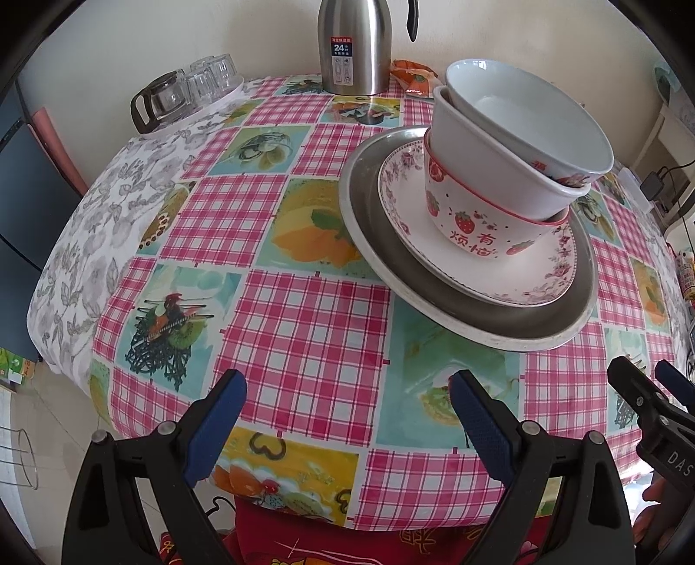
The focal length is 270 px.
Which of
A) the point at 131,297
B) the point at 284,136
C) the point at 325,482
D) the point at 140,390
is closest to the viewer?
the point at 325,482

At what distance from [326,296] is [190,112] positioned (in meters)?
0.520

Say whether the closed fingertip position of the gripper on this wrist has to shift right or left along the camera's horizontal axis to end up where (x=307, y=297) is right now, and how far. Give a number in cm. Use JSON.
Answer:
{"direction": "left", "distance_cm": 3.1}

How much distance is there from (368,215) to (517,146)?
105 millimetres

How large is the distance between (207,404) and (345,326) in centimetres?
13.1

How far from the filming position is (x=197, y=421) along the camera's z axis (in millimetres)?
72

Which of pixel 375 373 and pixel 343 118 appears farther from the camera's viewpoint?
pixel 343 118

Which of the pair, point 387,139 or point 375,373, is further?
point 387,139

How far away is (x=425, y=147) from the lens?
14.3 centimetres

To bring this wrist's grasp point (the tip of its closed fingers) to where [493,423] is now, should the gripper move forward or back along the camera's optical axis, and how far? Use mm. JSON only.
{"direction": "back", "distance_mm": 59}

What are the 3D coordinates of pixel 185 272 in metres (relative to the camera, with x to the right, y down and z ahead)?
(-0.160, -0.026, 0.229)

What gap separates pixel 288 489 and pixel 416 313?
0.165 meters

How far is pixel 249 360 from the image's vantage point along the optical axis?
189 mm

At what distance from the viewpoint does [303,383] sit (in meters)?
0.181

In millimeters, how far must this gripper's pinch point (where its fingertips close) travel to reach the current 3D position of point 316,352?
65

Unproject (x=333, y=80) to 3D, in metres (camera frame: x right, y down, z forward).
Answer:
(-0.022, -0.384, 0.352)

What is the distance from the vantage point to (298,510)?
0.489 feet

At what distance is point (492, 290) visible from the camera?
0.168 metres

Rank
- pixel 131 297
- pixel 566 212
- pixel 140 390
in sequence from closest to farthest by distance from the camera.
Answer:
pixel 566 212 < pixel 140 390 < pixel 131 297

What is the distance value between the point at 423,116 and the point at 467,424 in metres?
0.416

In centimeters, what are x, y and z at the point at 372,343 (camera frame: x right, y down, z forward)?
(1.9, 3.3, 19.4)

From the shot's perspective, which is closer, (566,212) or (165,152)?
(566,212)

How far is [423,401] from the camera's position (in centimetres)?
17.4

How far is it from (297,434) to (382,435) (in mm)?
58

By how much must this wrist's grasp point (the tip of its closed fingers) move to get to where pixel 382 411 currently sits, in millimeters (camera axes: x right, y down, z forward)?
(25, 43, 41)

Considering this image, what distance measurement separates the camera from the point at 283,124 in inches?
12.97

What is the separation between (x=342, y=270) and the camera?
0.223m
